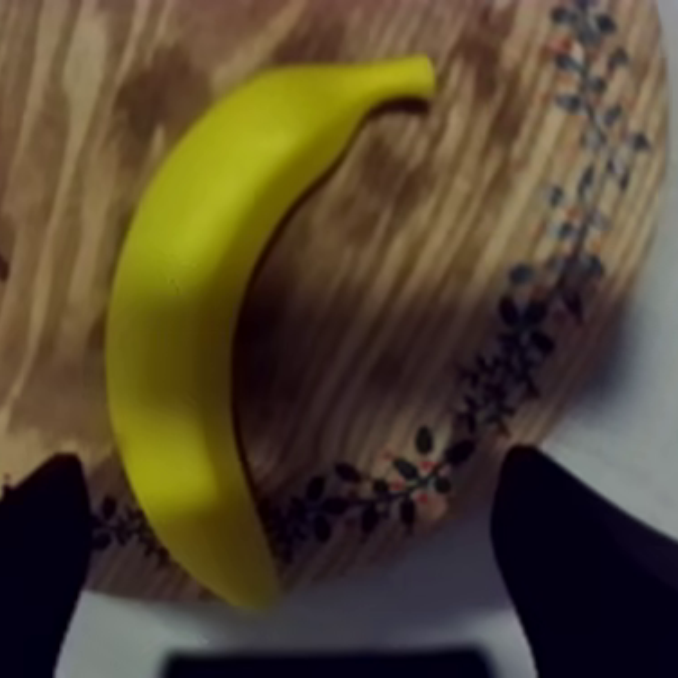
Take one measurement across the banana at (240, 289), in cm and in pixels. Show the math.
Real size ≈ 13.5 cm
Edge pixels: (162, 543), (309, 66)
Apparent size = sqrt((309 - 162)^2 + (543 - 66)^2) = 499 px
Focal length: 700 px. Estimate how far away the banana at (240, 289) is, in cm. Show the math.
Depth = focal length * real size / apparent size = 700 * 13.5 / 499 = 18.9 cm
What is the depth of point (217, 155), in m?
0.175
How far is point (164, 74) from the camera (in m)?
0.209
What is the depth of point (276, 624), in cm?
22.6
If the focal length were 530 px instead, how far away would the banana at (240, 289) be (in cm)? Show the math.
Depth = focal length * real size / apparent size = 530 * 13.5 / 499 = 14.3 cm
